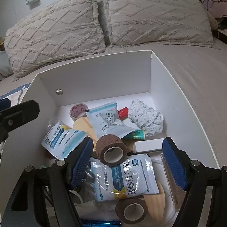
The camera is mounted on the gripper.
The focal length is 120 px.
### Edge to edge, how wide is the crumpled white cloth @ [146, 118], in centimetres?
Somewhere near 4.2cm.

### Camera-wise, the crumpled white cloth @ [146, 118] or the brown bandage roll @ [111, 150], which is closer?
The brown bandage roll is closest.

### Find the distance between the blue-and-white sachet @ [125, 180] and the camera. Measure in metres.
Close to 0.144m.

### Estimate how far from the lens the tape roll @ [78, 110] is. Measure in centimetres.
I'd estimate 24.4cm.

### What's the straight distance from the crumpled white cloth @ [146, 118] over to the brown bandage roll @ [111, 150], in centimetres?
The distance is about 8.2cm.

